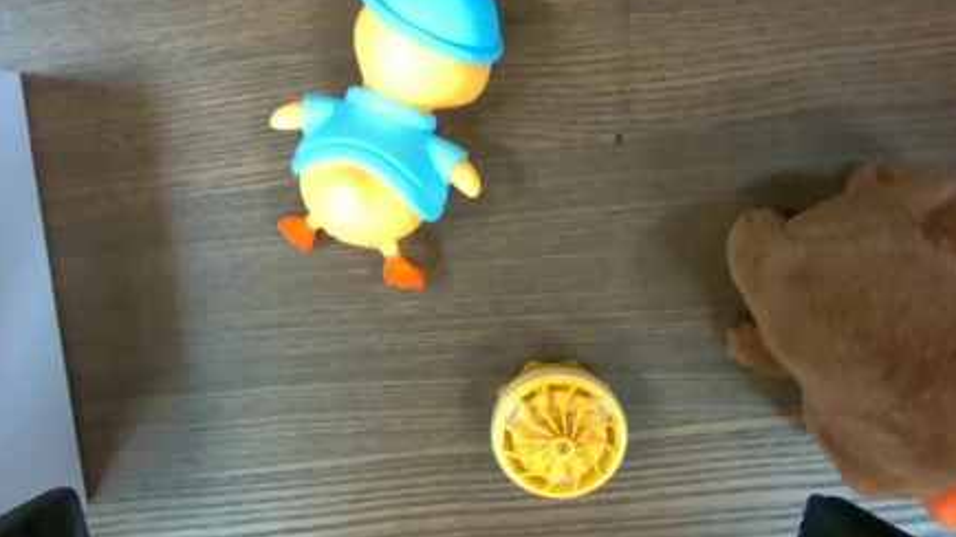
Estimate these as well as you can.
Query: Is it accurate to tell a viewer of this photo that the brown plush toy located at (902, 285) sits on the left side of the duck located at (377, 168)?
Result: no
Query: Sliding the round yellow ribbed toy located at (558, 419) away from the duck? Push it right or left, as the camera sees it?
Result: right
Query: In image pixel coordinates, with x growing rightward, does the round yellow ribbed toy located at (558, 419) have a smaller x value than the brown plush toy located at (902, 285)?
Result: yes
